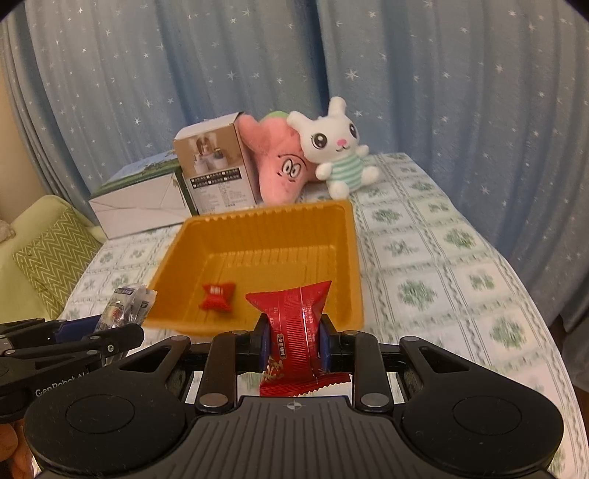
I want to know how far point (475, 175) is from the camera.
65.9 cm
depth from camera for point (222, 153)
48.9 cm
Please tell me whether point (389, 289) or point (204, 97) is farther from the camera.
point (204, 97)
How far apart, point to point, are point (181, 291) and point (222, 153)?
27.4 cm
